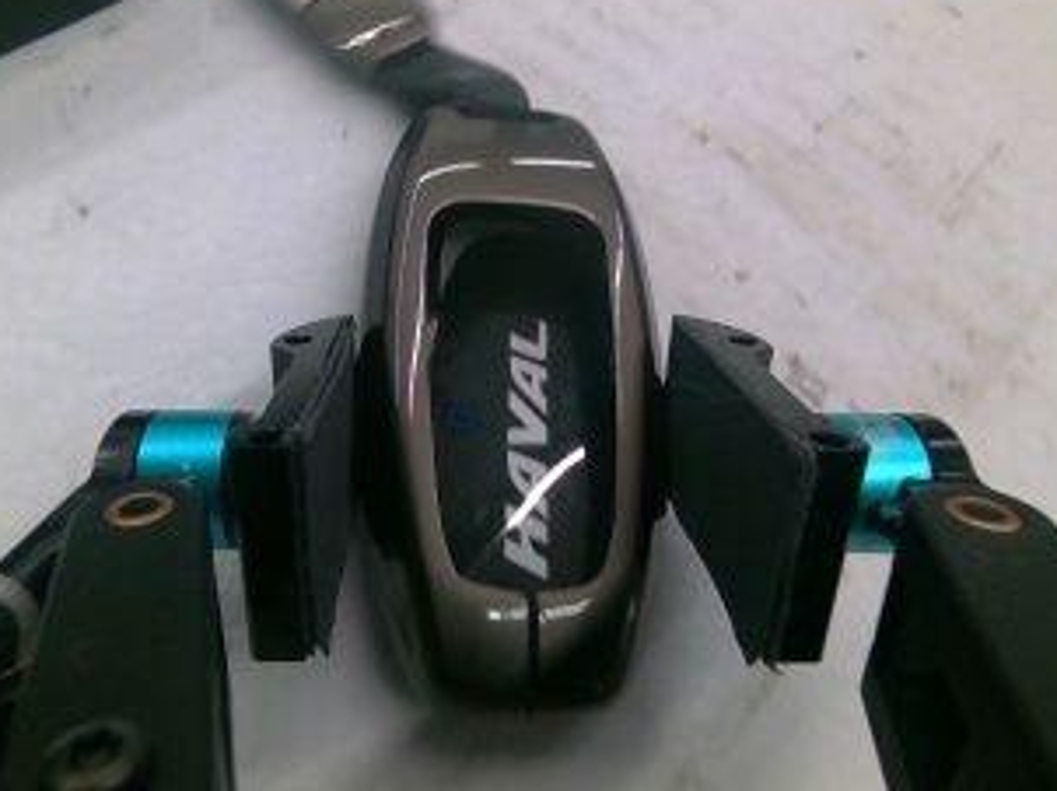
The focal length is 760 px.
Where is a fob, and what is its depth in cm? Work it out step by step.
Location: (509, 390)
Edges: (499, 108), (517, 706)
Apparent span = sqrt((517 - 499)**2 + (706 - 108)**2) = 598 px
Physical span ~ 8.0 cm
Depth = focal length * physical span / apparent span = 760 * 8.0 / 598 = 10.2 cm
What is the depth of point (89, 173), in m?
0.126
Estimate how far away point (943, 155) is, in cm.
15.0
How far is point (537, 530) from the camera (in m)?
0.086
